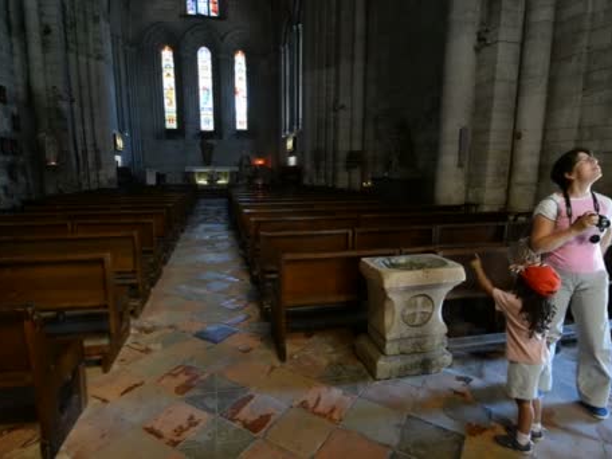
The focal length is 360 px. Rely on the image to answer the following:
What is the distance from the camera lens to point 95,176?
14134 mm

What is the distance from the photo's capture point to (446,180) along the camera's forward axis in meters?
8.07

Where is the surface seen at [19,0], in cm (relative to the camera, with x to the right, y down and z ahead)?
(-864, -689, 1062)

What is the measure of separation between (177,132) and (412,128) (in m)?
17.3

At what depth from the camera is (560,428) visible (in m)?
2.36

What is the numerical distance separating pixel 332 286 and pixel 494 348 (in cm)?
159

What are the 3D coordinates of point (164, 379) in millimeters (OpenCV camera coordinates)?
(-1131, 1191, 2853)

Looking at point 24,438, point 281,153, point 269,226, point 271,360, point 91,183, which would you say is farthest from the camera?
point 281,153

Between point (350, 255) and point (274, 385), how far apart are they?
4.16 feet

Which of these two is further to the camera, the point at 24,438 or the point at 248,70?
the point at 248,70

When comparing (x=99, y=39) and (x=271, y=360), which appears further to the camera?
(x=99, y=39)

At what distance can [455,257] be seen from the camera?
11.1 feet

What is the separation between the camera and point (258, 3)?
2357cm

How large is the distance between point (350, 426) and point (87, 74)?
16.1 meters

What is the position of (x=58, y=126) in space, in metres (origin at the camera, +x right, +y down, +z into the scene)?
(-8.12, -3.36, 11.60)

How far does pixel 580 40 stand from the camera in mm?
6521

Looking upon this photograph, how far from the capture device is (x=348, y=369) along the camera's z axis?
305 cm

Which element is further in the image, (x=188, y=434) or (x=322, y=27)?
(x=322, y=27)

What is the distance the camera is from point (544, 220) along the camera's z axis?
2.22 m

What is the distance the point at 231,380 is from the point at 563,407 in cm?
238

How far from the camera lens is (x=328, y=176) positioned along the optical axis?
15.1m

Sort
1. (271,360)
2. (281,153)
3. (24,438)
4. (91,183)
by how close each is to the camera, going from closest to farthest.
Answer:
(24,438) → (271,360) → (91,183) → (281,153)

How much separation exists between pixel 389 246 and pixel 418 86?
829 cm
